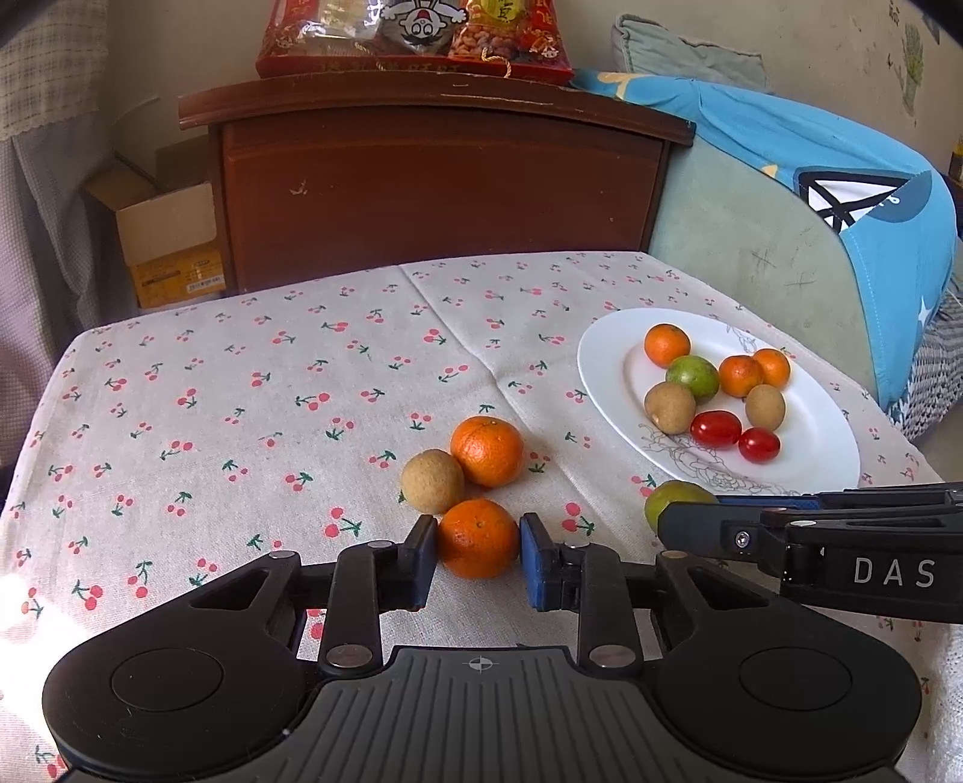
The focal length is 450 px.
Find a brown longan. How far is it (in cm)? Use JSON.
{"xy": [432, 482], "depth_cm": 16.9}
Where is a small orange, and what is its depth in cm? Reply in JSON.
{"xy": [478, 537], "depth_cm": 14.0}
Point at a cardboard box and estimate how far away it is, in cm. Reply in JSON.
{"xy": [162, 240], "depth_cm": 36.8}
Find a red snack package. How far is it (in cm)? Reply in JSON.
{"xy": [416, 36], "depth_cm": 38.5}
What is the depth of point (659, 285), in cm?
39.9
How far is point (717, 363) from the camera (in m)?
0.293
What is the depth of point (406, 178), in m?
0.334
